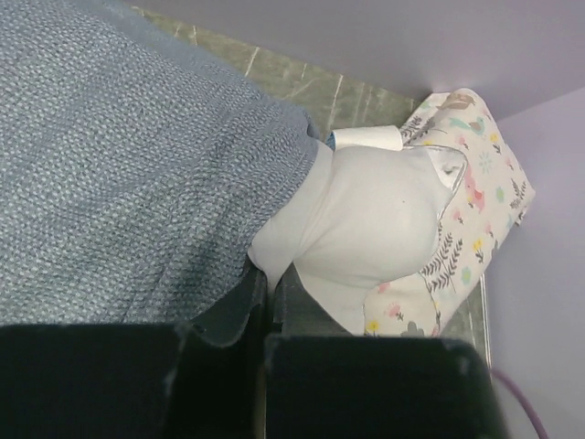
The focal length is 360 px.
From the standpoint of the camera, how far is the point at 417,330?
0.47 meters

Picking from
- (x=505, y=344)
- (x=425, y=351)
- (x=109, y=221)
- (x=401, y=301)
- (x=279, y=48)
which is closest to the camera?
(x=425, y=351)

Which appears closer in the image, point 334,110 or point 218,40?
point 218,40

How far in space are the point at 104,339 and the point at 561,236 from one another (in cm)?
78.0

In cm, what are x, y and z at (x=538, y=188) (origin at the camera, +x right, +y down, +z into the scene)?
(47.0, -6.3, 67.2)

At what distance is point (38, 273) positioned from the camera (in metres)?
0.11

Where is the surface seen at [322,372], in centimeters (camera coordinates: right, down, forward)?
(0.3, 1.3, 3.1)

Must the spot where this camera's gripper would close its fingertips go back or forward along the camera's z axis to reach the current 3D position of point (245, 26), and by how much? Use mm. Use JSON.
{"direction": "forward", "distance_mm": 332}

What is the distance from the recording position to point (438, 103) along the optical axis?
2.029ft

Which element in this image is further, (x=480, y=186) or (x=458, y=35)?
(x=480, y=186)

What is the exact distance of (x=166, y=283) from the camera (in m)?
0.12

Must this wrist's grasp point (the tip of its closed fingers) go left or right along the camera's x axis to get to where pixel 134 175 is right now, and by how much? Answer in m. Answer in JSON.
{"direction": "left", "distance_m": 0.045}

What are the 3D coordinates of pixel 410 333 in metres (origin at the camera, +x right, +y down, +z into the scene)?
(0.156, 0.145, 0.464)

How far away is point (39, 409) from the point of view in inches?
1.17

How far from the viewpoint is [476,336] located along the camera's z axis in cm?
66.3

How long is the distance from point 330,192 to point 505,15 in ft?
1.60

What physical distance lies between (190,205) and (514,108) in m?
0.78

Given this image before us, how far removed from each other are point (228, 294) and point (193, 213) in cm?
3.2

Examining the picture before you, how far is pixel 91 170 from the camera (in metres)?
0.12

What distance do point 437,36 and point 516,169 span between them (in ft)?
0.96

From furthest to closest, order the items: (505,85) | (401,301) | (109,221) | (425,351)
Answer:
(505,85) → (401,301) → (109,221) → (425,351)

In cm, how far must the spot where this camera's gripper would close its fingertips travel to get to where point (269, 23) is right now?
43.4

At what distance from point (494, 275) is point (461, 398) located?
2.678ft

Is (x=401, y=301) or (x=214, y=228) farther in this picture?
(x=401, y=301)

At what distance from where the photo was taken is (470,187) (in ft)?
1.79

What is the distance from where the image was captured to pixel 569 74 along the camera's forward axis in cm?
58.8

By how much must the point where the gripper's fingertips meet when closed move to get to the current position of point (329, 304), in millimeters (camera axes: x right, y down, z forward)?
(22, 17, 3)
